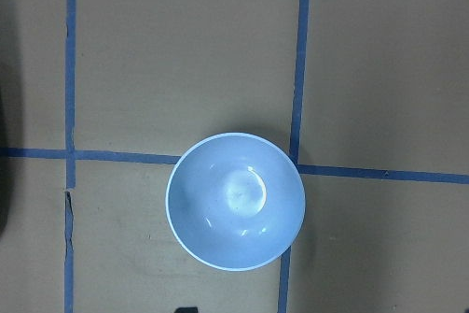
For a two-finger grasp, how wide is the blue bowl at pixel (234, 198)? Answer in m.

approx. 0.135 meters

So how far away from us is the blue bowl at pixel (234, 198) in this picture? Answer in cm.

approx. 47.0 centimeters

